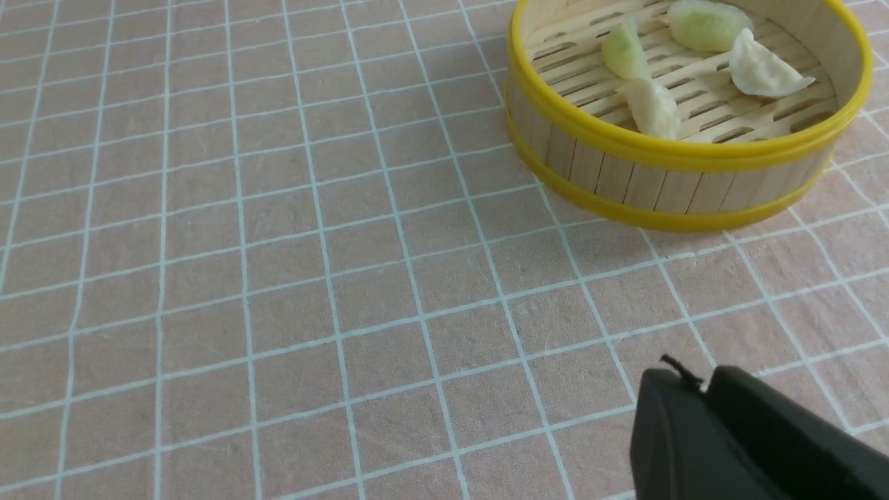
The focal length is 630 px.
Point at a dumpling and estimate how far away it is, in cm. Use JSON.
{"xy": [767, 77], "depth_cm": 39.8}
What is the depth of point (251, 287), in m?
0.371
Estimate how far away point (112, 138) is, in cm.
44.8
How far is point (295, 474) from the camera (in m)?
0.308
